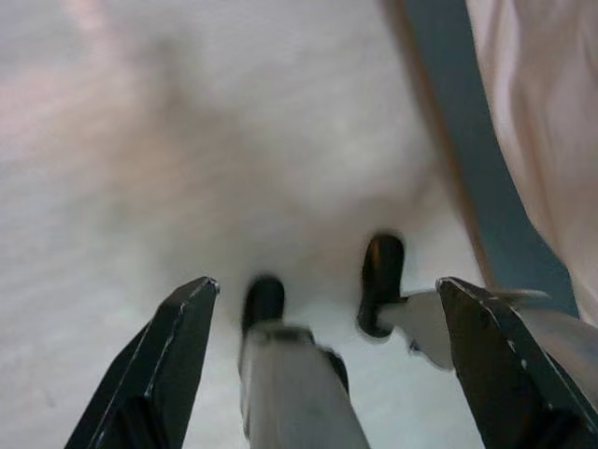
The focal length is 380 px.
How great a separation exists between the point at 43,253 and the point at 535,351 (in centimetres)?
66.1

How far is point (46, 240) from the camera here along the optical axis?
1.877 feet

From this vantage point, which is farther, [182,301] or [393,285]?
[393,285]

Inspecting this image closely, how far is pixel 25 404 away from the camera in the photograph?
1.896 ft

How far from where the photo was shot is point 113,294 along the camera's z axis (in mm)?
588

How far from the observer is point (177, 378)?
3.11 inches

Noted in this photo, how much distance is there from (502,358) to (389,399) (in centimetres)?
63.9

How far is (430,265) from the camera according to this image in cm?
66.9

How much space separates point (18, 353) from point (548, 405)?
0.712 meters

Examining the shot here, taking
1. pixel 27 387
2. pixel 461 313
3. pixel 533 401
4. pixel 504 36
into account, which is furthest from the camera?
pixel 27 387

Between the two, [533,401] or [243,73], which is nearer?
[533,401]

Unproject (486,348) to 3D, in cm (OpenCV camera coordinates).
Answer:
(4.1, 2.8, 8.5)

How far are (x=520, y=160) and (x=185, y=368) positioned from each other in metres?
0.493

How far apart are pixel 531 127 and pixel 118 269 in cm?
59.7

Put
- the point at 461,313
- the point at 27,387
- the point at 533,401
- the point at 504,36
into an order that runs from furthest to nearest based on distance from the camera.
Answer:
the point at 27,387 > the point at 504,36 > the point at 461,313 > the point at 533,401

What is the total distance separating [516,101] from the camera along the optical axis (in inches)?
17.25

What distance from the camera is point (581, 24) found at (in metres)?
0.349

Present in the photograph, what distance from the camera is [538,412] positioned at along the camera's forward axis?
2.69 inches

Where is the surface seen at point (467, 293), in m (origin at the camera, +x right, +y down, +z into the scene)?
(0.043, 0.018, 0.098)

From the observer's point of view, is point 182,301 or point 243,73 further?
point 243,73

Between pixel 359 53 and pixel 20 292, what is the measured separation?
663 millimetres

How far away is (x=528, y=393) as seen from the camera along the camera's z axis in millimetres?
71

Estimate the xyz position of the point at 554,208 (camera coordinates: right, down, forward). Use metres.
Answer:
(0.293, -0.017, 0.440)
